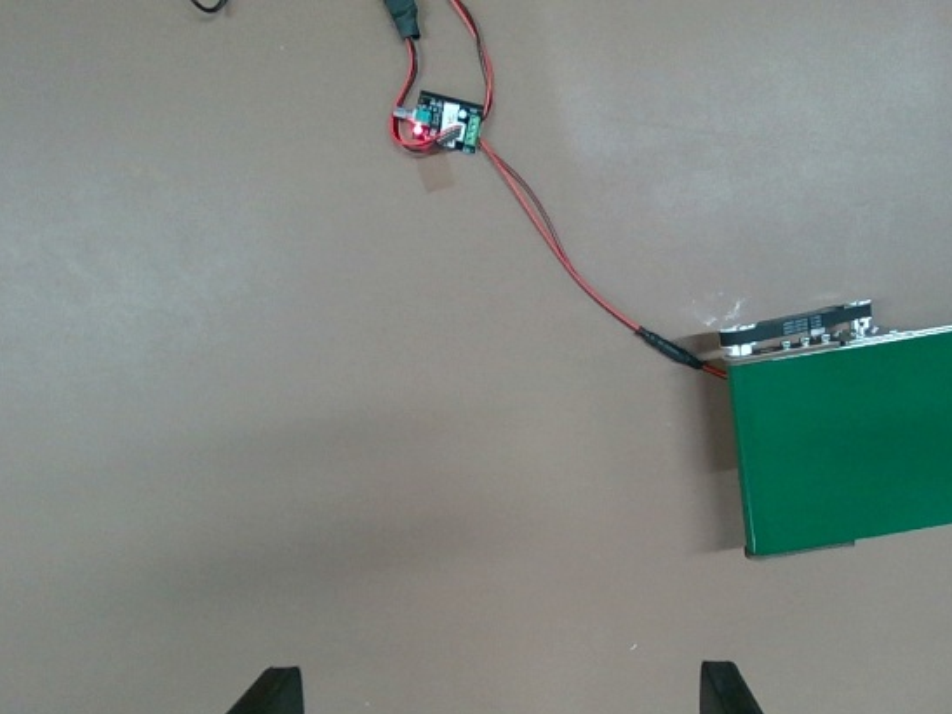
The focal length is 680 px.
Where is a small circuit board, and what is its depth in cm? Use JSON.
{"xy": [441, 114], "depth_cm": 50.3}
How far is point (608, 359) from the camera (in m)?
0.55
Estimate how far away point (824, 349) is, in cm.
48.4
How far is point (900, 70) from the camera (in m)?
0.51
